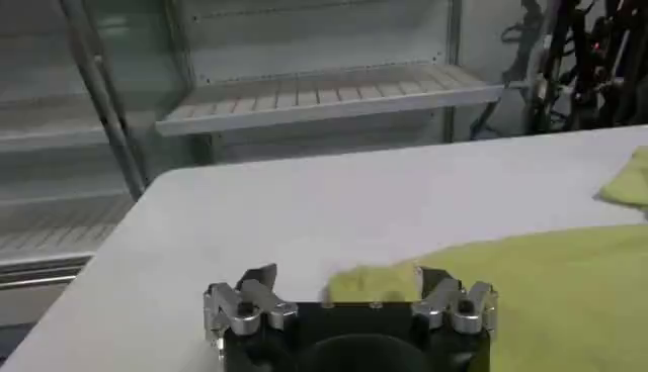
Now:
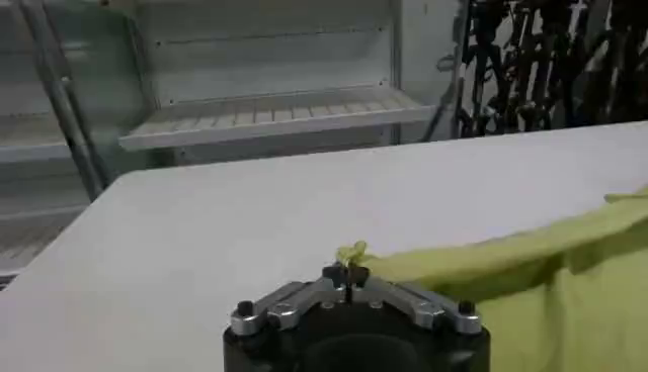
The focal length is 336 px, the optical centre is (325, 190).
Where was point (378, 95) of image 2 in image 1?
[433, 72]
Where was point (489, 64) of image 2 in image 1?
[570, 34]
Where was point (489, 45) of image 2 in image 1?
[573, 11]
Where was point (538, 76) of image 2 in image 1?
[627, 47]
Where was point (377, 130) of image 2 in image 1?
[428, 111]
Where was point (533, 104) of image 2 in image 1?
[618, 80]
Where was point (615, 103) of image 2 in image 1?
out of view
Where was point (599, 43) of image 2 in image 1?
out of view
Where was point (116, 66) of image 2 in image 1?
[152, 43]
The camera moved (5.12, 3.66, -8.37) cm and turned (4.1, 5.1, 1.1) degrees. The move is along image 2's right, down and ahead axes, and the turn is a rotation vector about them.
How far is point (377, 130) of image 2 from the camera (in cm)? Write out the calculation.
In image 1: (428, 111)
Lens distortion: small
With the camera's turn undone = (428, 111) rotated by (-4.1, -5.1, -1.1) degrees = (394, 136)
Disparity in x = 394 - 377 = 17 px
Pixels from centre = 394 - 325 = 69 px
Depth = (focal length · move right - pixels from centre · move ahead) / disparity = (336 · 5.12 - 69 · (-8.37)) / 17 = (1720.32 - (-577.53)) / 17 = 2297.85 / 17 = 135.2 cm
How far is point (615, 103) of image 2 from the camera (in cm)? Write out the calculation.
In image 1: out of view, so can't triangulate
Estimated depth ≈ 119.8 cm
